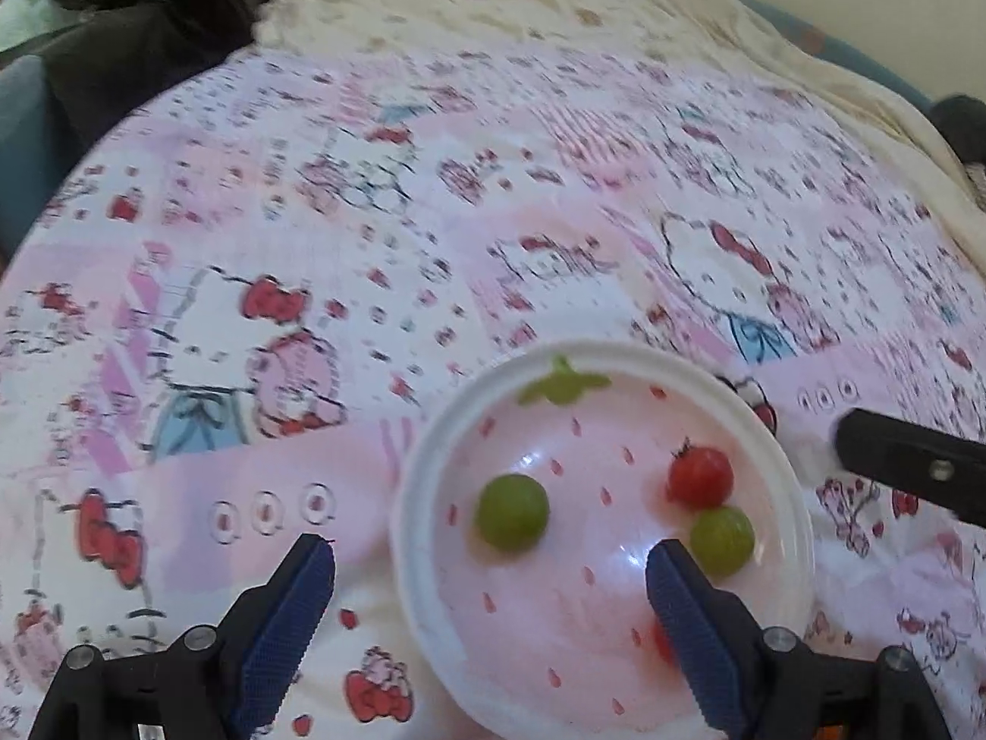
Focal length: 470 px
Operator: With the camera turned upside down around its lens axis, which side of the red cherry tomato at (702,474) would the green grape at (513,508) be on, right or left?
Robot: right
Operator: If the image is given a quarter turn counterclockwise, would the green grape at (513,508) end up below or above the red cherry tomato at (702,474)?
Robot: below
